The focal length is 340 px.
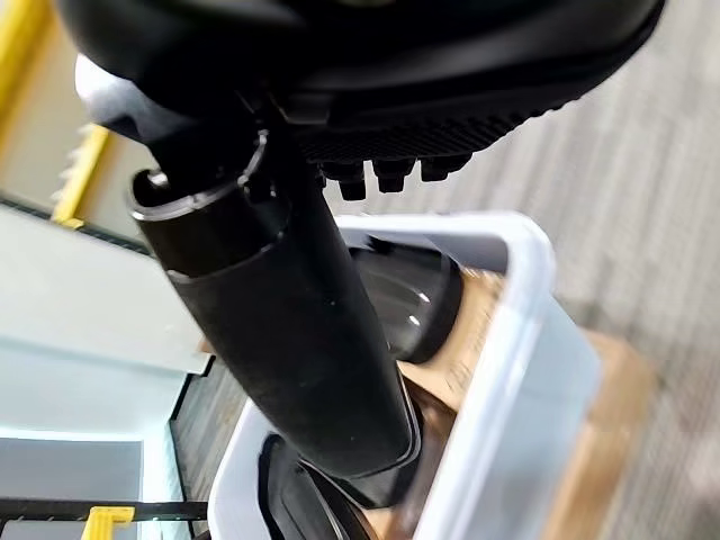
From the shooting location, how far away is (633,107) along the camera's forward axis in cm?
74.5

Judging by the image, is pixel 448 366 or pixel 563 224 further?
pixel 563 224

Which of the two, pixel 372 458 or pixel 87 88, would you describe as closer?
pixel 87 88

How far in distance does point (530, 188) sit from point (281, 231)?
38.56 inches

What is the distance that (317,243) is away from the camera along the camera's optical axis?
0.234 feet

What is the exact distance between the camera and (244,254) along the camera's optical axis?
2.57 inches

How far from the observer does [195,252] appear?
0.210ft

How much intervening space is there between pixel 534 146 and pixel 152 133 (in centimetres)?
106.9

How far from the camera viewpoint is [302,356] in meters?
0.080

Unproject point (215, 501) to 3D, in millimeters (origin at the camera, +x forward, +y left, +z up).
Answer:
(556, 234, -362)

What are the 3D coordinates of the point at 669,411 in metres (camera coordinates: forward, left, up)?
(0.533, -0.492, -0.208)

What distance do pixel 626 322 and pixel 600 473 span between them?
29.8cm

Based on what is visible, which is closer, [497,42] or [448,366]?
[497,42]

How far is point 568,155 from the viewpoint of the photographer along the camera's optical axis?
83.7 centimetres

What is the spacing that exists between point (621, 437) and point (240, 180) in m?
0.621

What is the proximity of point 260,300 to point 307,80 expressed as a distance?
4.2 cm

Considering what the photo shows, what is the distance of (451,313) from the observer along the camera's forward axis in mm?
390

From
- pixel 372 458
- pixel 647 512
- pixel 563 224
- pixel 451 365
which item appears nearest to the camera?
pixel 372 458

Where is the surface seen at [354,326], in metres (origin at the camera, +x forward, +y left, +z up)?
(0.084, 0.001, -0.012)

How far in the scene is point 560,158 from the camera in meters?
0.854

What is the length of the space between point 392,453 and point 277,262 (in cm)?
7.4

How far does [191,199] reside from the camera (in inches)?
2.40

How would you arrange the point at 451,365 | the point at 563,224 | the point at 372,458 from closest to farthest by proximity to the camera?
the point at 372,458, the point at 451,365, the point at 563,224
